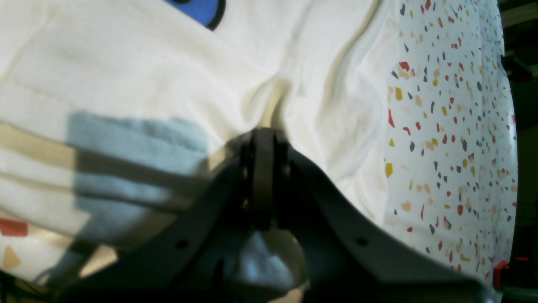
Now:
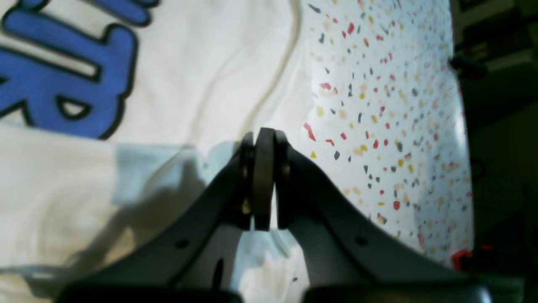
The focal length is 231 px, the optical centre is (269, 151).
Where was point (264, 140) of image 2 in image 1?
on the gripper
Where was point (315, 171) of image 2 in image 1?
on the gripper
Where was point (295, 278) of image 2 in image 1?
hidden
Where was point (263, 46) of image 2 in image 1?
out of view
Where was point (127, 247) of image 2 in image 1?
hidden
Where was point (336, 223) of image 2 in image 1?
on the gripper
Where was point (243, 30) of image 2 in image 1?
out of view
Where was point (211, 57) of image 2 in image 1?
out of view
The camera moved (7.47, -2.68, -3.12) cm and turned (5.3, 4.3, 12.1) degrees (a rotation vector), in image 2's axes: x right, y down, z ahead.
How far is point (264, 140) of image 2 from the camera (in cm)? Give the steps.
Same point in image 1: it moves with the camera, so can't triangulate
Depth ~ 10.2 cm
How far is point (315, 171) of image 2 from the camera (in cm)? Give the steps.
Same point in image 1: it moves with the camera, so can't triangulate
Depth ~ 8.5 cm
